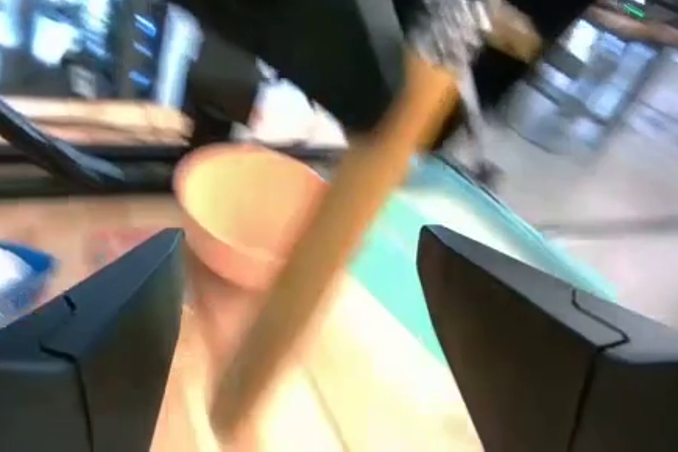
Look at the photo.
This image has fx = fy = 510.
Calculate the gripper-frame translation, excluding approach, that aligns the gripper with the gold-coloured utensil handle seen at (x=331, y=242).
Right by 0.001 m, then up by 0.011 m
